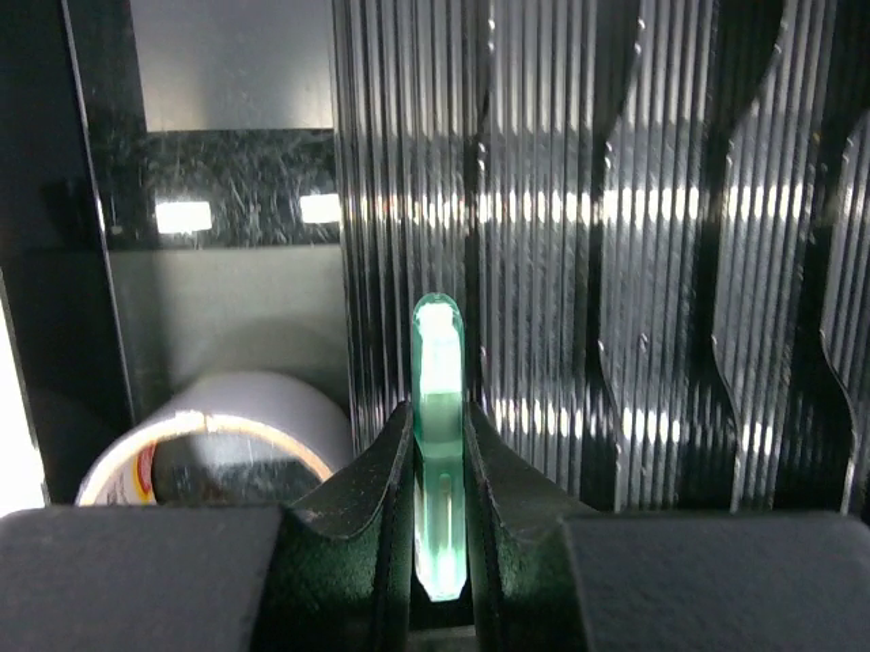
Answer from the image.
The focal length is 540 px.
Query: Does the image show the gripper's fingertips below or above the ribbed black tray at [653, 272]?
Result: below
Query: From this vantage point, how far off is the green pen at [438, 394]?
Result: 13.4cm
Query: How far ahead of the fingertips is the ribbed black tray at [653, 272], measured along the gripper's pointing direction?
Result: 5.9cm
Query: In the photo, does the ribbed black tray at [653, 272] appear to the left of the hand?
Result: no
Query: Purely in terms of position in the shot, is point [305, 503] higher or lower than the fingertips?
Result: lower
